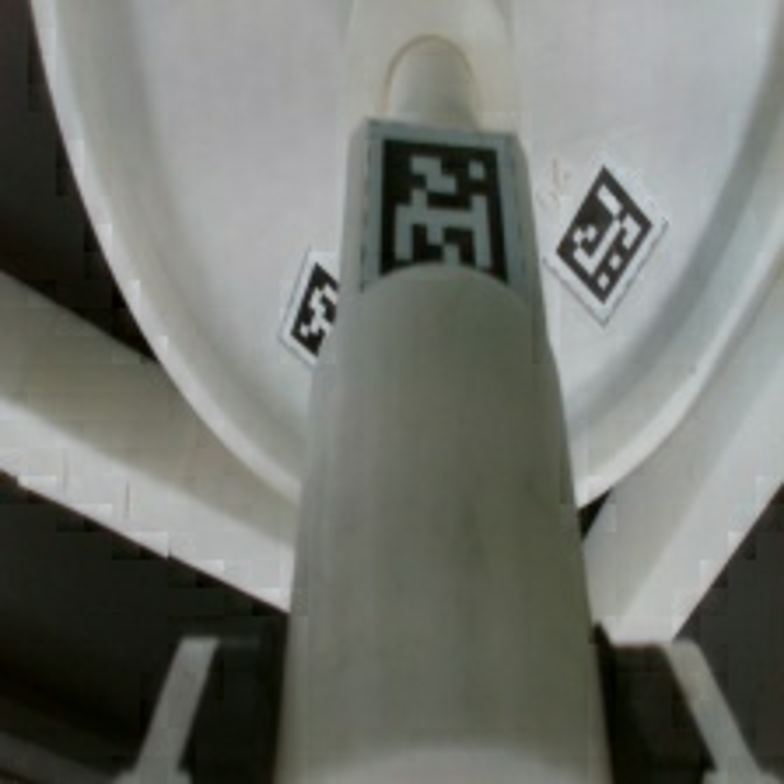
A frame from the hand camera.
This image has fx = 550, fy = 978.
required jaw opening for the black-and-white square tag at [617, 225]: 2.4 cm
